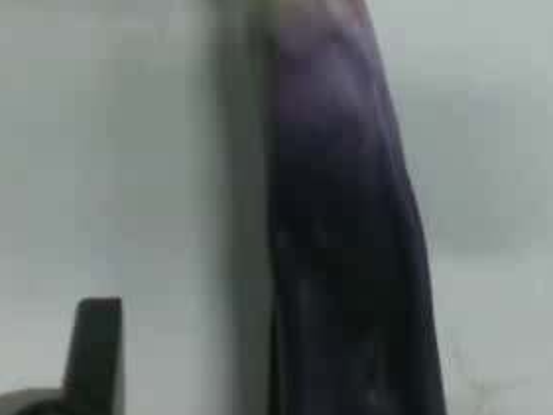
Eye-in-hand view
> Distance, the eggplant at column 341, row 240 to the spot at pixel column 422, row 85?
5.3 cm
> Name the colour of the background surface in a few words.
Pale greyish white
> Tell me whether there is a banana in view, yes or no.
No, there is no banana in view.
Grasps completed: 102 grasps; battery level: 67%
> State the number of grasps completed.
102 grasps
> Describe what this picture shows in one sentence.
A blurry close-up of a long, dark purple object that looks like an eggplant against a pale surface, with a dark gripper finger at the lower left.
